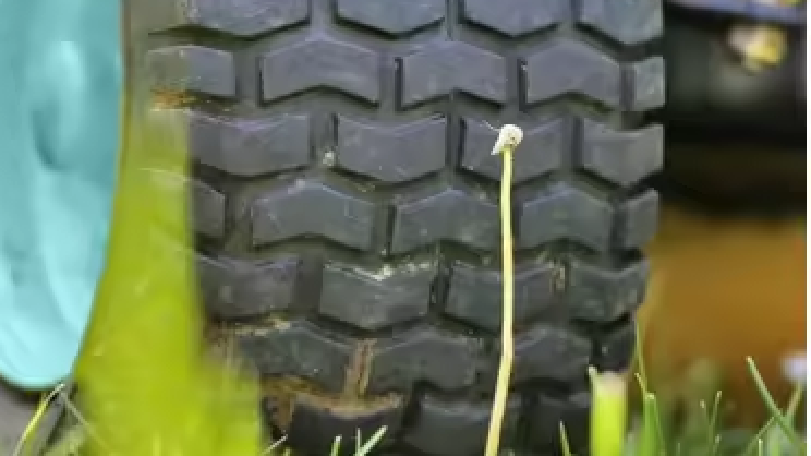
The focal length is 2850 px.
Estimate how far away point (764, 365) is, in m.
1.057
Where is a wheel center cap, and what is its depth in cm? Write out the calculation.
Pixel: (59, 105)
Opposite edges: (57, 169), (64, 42)
Apparent span = sqrt((64 - 57)^2 + (169 - 42)^2) = 127 px
Real span: about 4.5 cm
Distance = focal length * real span / apparent span = 2850 * 4.5 / 127 = 101.0 cm
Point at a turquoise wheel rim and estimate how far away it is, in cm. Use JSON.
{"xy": [25, 103], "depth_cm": 104.6}
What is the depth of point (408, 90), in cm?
81.1
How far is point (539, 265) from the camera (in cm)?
83.4
